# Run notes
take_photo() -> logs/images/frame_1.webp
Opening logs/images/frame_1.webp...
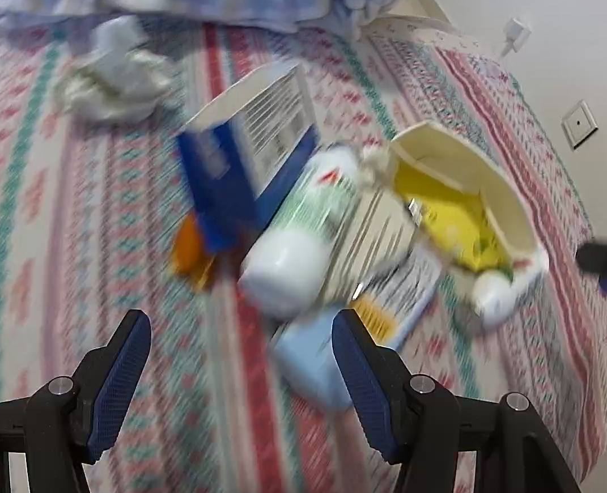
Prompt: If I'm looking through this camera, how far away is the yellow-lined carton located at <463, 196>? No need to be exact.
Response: 24 cm

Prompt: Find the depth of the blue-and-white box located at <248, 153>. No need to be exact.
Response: 15 cm

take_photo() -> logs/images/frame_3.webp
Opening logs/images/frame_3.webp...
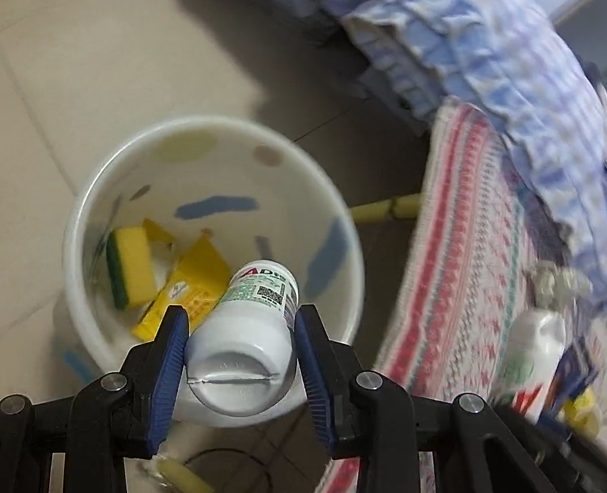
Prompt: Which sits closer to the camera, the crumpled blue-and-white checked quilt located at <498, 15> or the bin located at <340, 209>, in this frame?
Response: the bin

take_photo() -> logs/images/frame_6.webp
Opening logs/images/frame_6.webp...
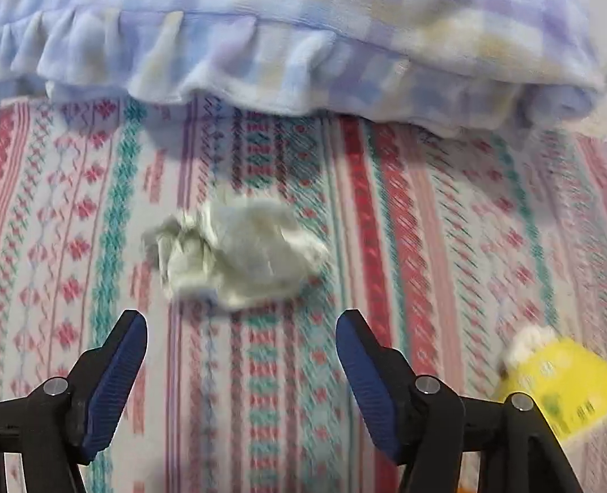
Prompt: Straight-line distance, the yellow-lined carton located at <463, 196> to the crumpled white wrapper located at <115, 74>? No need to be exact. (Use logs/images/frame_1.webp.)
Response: 26 cm

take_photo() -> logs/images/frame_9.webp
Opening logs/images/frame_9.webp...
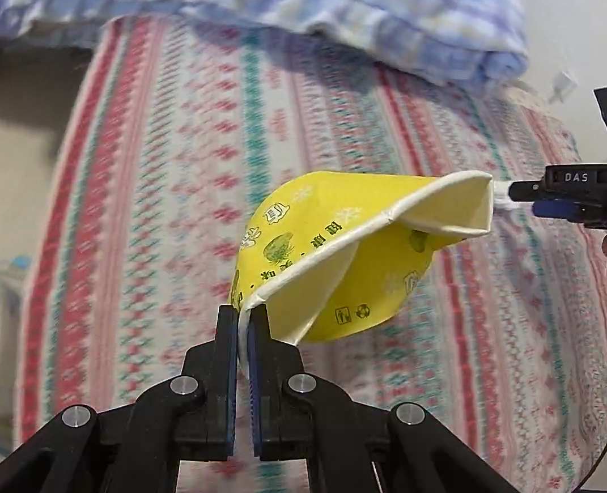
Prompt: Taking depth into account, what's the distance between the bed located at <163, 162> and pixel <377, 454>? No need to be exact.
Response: 24 cm

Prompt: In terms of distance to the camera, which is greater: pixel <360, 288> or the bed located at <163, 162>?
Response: the bed located at <163, 162>

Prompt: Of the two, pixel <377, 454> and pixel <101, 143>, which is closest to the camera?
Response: pixel <377, 454>

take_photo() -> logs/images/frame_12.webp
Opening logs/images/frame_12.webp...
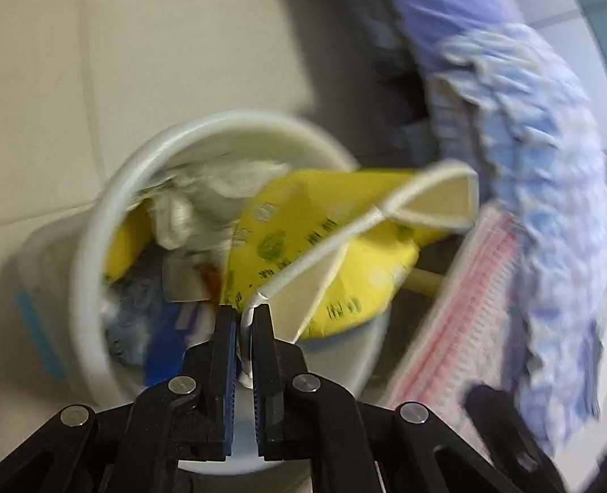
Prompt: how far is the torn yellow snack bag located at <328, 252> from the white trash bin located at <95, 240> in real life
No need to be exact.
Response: 8 cm

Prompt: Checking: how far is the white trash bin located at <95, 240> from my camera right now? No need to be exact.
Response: 11 cm

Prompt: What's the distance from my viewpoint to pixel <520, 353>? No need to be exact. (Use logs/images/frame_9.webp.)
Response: 27 cm

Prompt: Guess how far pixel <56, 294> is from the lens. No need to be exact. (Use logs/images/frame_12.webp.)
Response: 23 cm

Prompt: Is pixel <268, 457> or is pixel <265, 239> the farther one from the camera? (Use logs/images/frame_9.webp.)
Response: pixel <265, 239>

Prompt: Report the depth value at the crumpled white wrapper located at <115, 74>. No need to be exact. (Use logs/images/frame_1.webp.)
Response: 19 cm

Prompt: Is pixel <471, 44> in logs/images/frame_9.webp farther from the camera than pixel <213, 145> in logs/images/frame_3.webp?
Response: yes

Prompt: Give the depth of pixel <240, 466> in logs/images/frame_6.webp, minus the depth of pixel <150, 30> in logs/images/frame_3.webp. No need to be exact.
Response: -40 cm

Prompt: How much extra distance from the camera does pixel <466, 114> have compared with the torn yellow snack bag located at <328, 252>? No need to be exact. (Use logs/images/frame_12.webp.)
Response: 30 cm

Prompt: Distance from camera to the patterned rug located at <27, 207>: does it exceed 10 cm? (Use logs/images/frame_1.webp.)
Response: yes

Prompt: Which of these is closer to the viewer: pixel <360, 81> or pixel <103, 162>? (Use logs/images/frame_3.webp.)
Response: pixel <103, 162>

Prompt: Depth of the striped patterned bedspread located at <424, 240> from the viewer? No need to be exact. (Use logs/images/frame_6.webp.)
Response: 23 cm

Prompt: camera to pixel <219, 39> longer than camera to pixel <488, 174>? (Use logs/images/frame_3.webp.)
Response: yes

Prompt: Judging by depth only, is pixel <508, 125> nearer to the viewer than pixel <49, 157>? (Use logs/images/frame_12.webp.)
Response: no

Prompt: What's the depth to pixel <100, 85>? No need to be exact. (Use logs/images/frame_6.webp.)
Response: 19 cm

